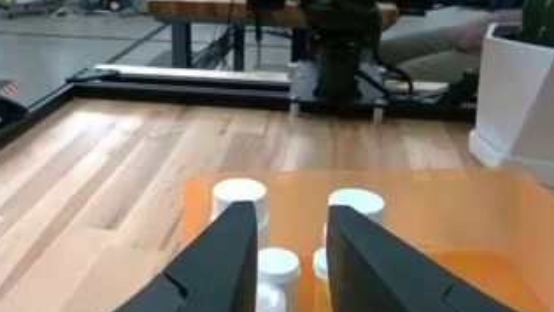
the spot at pixel [158, 169] depth from viewpoint = 58.4 cm
the spot at pixel [100, 242] depth from viewpoint = 44.5 cm
the spot at pixel [419, 283] depth from viewpoint = 7.7 cm
the spot at pixel [65, 127] depth from viewpoint = 68.6 cm
the spot at pixel [13, 279] depth from viewpoint = 39.5 cm
the spot at pixel [526, 14] depth from viewpoint = 56.2 cm
camera range to the spot at pixel [16, 2] = 494.5 cm
